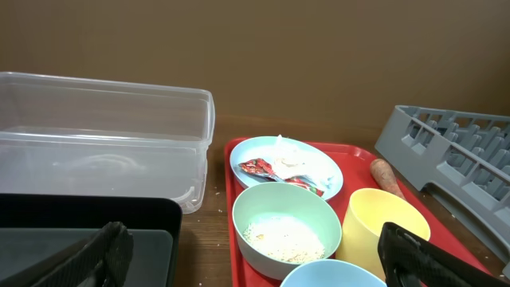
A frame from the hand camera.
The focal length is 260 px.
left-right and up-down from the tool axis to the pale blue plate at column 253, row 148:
0.1 inches to the left and 5.5 inches down
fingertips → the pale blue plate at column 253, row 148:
14.6 inches
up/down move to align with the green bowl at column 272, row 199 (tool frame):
5.3 inches down
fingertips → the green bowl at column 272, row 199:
9.4 inches
